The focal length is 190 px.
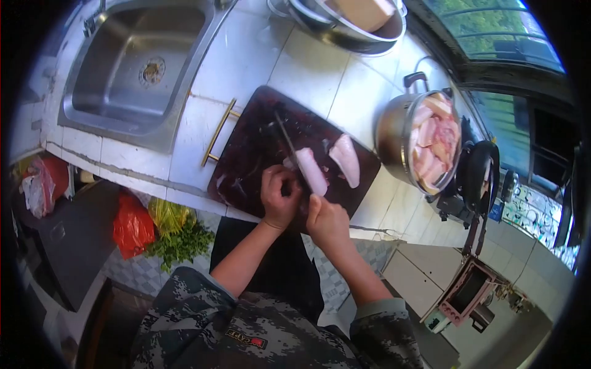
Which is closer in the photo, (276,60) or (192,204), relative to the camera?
(276,60)

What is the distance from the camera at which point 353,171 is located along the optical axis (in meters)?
0.405

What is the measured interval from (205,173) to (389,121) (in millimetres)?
421

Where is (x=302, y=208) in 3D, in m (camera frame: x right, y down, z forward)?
(0.007, 0.037, 0.372)

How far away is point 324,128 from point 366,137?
5.26 inches

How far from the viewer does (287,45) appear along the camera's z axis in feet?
1.063

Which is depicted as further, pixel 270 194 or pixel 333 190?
pixel 333 190

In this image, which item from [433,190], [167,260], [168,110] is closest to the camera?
[168,110]

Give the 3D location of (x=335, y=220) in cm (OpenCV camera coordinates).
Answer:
(6.3, 5.3, 32.1)

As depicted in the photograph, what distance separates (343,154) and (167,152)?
1.246 feet

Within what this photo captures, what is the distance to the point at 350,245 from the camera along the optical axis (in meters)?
0.329

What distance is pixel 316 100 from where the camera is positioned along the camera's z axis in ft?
1.274

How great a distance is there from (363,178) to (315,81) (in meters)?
0.264

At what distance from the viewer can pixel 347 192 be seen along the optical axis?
0.450 metres

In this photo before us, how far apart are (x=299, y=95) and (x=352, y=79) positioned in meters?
0.144

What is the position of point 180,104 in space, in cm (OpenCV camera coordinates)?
(-24.0, -17.3, 30.0)

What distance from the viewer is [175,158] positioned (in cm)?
34.1

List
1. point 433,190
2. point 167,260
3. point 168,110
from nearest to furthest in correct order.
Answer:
point 168,110 < point 433,190 < point 167,260

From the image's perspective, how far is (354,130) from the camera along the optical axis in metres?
0.437

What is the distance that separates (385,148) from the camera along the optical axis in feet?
1.332

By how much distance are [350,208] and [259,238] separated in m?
0.244

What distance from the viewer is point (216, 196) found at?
0.373m

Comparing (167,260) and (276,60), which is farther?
(167,260)
